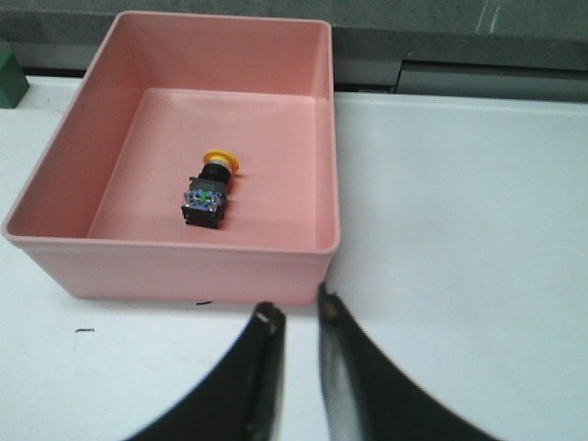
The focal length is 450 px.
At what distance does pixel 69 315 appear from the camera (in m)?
0.389

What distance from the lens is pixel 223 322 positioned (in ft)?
1.277

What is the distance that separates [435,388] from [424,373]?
1.3 cm

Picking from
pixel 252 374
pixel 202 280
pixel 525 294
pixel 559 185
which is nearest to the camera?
pixel 252 374

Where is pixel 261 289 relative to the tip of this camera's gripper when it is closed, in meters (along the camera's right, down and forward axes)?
(-0.027, 0.034, 0.255)

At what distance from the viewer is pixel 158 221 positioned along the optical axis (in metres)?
0.449

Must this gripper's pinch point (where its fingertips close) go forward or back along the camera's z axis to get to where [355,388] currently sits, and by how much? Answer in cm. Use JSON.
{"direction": "back", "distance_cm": 4.3}

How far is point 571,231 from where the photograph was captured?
46.6 cm

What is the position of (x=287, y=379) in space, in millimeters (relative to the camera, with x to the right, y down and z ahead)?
(-3, 136, 362)

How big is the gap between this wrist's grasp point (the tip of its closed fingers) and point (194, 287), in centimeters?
26.8

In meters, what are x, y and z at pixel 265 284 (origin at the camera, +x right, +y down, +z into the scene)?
(-0.021, 0.060, 0.362)

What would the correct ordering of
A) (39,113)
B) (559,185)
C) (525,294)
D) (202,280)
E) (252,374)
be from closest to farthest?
(252,374)
(202,280)
(525,294)
(559,185)
(39,113)

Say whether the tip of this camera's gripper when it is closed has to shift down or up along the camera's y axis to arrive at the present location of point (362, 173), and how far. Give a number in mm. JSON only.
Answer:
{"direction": "up", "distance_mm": 73}

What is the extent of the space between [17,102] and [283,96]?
32.1 centimetres

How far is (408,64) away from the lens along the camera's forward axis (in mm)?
567

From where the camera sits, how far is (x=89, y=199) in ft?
1.434

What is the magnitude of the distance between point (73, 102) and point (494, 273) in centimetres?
41.8

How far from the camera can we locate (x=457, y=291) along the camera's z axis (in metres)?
0.417

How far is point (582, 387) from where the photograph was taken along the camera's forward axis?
0.366 meters

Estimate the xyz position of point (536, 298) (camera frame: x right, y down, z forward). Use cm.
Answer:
(22.3, 8.0, 41.6)

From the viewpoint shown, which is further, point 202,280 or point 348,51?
point 348,51

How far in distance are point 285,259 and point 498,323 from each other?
0.209 m

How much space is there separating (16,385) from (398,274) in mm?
330

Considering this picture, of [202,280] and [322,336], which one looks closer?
[322,336]

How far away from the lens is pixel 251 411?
0.221 ft

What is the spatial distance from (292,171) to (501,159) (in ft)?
0.800

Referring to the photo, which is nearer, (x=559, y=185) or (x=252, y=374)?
(x=252, y=374)
